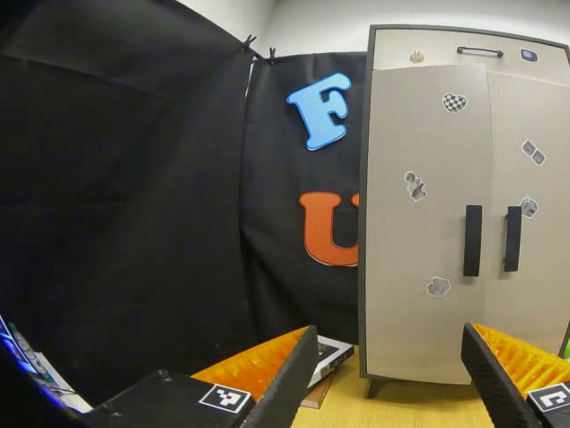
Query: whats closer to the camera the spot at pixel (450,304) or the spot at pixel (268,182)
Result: the spot at pixel (450,304)
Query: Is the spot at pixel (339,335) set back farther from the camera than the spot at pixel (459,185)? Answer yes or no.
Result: yes
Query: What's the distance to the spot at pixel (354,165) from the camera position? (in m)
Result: 1.038 m
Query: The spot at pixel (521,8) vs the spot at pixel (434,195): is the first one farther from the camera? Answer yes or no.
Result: yes
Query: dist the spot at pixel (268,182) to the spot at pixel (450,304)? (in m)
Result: 0.844 m
